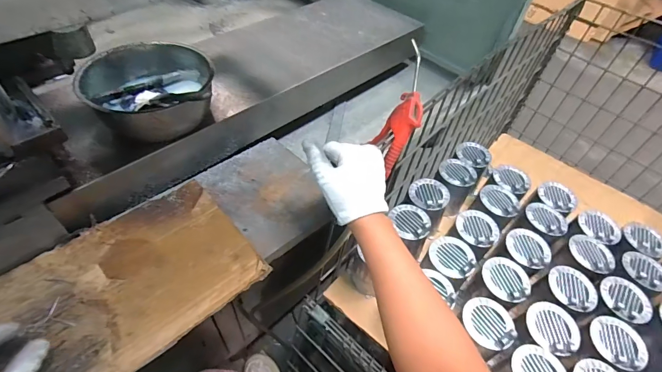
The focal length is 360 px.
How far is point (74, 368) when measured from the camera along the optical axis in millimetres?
388

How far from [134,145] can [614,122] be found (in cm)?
126.2

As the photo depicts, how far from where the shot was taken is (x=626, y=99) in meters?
1.020

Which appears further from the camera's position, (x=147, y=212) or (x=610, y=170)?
(x=610, y=170)

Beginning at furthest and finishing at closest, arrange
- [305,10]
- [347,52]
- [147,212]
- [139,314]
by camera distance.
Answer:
[305,10]
[347,52]
[147,212]
[139,314]

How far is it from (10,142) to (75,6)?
0.853 feet

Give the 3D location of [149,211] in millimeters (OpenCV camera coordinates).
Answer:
(-266, 38, 532)

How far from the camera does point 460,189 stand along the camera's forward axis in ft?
2.764

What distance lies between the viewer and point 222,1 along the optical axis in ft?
3.703

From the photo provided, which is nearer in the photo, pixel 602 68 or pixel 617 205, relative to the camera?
pixel 602 68

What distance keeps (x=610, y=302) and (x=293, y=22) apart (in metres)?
0.856

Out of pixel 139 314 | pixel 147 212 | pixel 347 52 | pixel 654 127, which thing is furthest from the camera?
pixel 654 127

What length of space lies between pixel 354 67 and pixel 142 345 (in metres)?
0.611

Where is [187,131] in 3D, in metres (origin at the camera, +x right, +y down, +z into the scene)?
(-0.223, -0.085, 0.567)

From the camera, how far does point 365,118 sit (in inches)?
32.32

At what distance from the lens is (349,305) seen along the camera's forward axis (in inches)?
29.07

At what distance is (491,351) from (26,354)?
0.624 meters

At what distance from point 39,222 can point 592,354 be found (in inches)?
33.18

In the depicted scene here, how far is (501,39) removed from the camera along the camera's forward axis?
78.6 cm

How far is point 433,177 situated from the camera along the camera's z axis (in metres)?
0.881

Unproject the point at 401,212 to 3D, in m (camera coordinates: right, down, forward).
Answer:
(0.145, 0.055, 0.749)

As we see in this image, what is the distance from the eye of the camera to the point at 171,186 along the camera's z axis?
0.588 meters

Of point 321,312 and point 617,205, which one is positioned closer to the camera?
point 321,312
